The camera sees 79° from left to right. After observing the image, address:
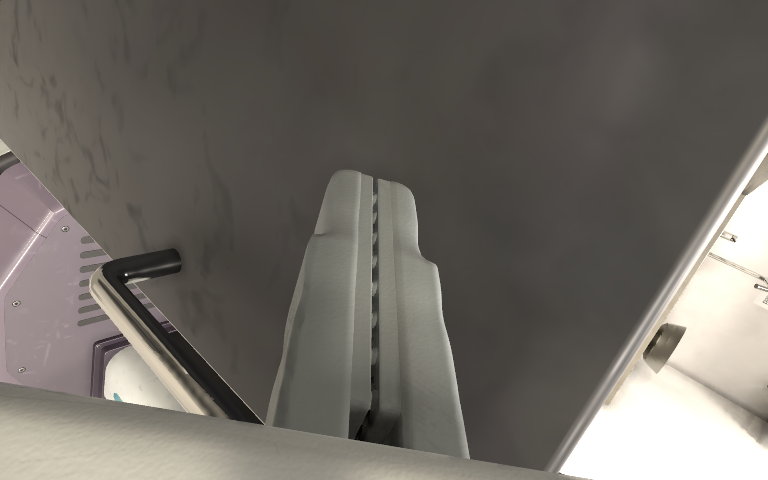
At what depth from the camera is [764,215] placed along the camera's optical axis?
6.422 ft

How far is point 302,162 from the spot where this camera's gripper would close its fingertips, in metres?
0.048

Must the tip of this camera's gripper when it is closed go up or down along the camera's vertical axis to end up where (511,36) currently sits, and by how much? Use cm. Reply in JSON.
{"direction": "up", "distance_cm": 3.5}

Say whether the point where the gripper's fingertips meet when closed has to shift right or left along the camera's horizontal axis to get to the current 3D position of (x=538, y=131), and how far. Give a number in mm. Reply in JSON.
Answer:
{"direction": "right", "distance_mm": 47}

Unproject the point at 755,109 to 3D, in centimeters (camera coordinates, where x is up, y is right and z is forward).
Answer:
(2.7, 7.7, 9.7)

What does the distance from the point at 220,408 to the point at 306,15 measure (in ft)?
0.484

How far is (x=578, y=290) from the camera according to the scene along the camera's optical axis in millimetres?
125

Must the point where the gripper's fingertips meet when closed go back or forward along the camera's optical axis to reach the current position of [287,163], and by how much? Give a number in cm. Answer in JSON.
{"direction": "forward", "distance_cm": 4.4}

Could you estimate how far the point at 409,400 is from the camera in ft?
0.226

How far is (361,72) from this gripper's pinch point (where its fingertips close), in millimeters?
40

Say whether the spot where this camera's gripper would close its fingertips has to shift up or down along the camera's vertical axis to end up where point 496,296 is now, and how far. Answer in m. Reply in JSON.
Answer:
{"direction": "down", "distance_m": 0.036}

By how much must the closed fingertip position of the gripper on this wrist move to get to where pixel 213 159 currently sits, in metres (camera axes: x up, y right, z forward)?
(0.019, -0.075, 0.076)

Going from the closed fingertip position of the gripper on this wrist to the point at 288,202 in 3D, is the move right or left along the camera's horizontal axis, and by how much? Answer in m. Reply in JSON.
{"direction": "left", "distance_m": 0.033}

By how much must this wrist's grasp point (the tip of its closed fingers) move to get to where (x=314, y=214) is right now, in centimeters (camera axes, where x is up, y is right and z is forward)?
(-0.9, -2.2, 3.9)

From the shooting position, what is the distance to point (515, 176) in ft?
0.430

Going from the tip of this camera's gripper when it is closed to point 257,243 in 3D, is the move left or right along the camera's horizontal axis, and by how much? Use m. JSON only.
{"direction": "left", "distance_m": 0.051}

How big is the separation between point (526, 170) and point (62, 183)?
1.157 feet

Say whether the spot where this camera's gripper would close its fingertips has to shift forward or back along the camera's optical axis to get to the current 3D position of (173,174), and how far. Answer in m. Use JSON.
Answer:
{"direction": "forward", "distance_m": 0.101}

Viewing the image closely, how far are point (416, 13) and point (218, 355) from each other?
19.4 cm

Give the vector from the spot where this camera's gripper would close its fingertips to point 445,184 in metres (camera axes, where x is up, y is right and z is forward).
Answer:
(-0.002, 0.025, 0.000)
